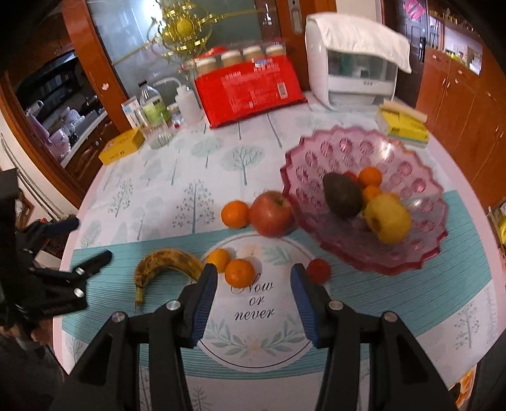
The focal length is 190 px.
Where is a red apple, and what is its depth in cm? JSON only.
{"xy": [271, 213], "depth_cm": 25.1}
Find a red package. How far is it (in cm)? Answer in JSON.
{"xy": [250, 90], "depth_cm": 42.9}
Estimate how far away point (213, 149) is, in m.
0.437
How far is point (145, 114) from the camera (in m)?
0.511
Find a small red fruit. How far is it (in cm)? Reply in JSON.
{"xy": [319, 270], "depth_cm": 22.4}
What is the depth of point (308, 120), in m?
0.448
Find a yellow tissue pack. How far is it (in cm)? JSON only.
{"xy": [403, 125], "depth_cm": 32.0}
